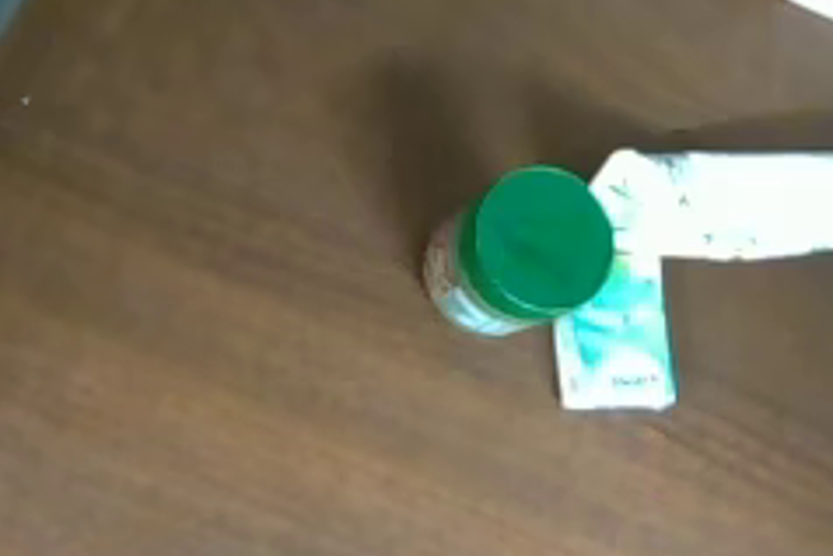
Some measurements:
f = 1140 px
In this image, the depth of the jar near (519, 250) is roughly 0.501 metres.
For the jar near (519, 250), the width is 0.061 metres.
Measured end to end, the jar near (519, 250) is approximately 0.091 metres.
